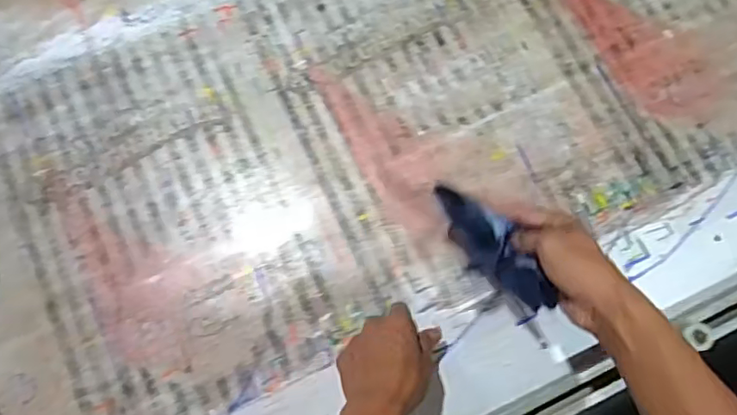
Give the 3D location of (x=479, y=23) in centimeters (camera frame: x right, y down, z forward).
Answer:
(14.5, -24.0, 73.7)

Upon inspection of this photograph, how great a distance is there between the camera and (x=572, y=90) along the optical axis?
70.8cm

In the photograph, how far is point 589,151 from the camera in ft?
2.307

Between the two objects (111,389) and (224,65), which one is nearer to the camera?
(111,389)

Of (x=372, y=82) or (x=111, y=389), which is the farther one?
(x=372, y=82)

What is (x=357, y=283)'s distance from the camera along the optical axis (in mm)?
662

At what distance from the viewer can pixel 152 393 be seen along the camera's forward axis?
62.2cm

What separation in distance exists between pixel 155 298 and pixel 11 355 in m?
0.168

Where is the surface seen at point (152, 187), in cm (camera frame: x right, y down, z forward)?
(-26.1, -2.4, 68.5)

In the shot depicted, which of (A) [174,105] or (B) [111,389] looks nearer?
(B) [111,389]

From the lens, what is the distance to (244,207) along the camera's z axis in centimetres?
67.8

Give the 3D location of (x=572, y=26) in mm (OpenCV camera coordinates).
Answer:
(265, -235, 733)

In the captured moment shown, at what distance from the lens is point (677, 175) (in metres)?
0.695

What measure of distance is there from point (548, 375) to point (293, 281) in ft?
1.018

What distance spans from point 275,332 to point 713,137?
58.3 cm

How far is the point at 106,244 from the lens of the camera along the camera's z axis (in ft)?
2.195

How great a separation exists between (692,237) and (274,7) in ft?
1.948

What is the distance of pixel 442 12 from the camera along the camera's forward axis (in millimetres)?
740

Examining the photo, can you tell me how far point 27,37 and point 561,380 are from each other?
2.514ft

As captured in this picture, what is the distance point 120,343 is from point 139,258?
0.098m

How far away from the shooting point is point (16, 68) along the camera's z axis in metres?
0.707
